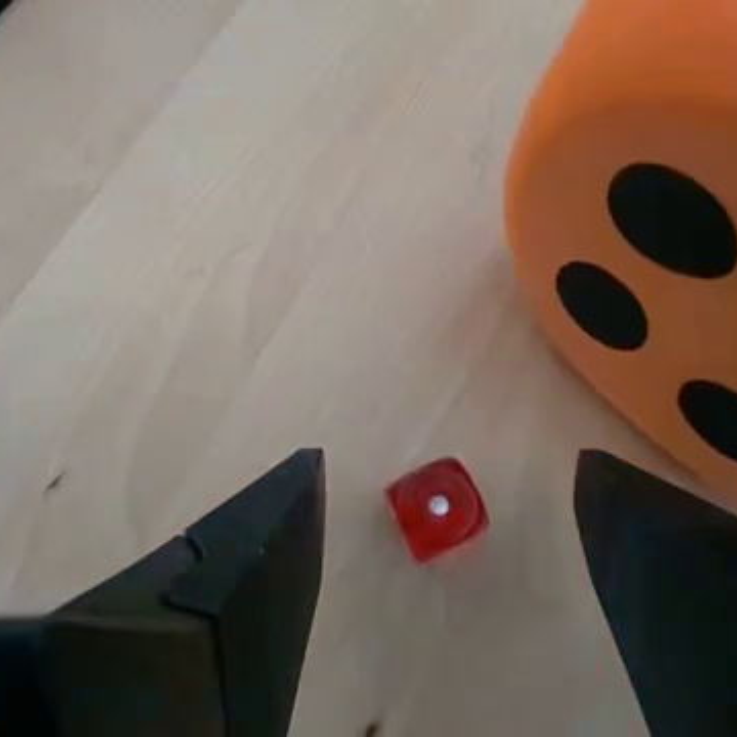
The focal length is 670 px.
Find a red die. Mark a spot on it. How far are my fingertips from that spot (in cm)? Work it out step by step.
Where the fingertips would meet: at (459, 479), depth ~ 10.9 cm
Red die: at (437, 504), depth ~ 10.8 cm
Forward = object depth - fingertip depth = 10.8 - 10.9 = -0.1 cm
Right of the fingertips ~ -0.4 cm
Down from the fingertips ~ 0.4 cm
Distance = sqrt(forward**2 + right**2 + down**2) = sqrt((-0.1)**2 + (-0.4)**2 + 0.4**2) = 0.6 cm
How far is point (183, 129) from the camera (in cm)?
14.2
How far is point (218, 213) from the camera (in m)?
0.14
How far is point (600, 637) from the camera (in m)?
0.12
